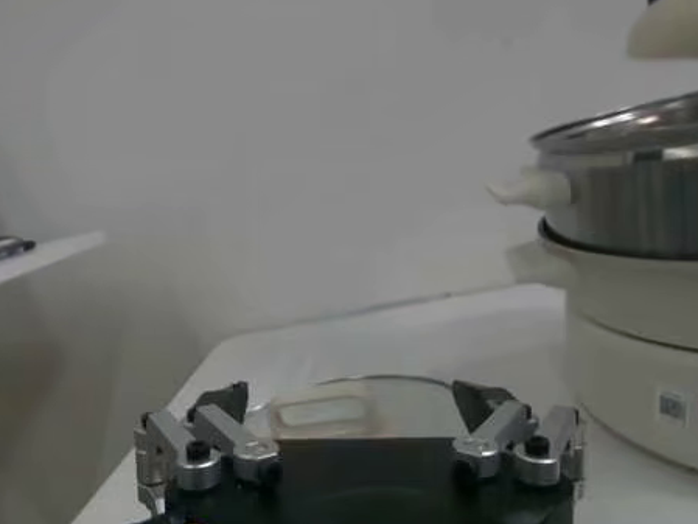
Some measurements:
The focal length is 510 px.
Tell which is farther away: point <478, 316> or the cover near <336, 401>.
point <478, 316>
Point <610, 305> is how far from the cover near <336, 401>?
210 millimeters
closer one? point <187, 227> / point <555, 11>
point <555, 11>
how about point <317, 275>, is it farther than 2000 millimeters from the camera
no
distance from camera to point <314, 31>?
685 millimeters
Range to point <328, 10>?
677 millimeters
I'd like the distance from the camera to point <610, 305>.
342 millimeters
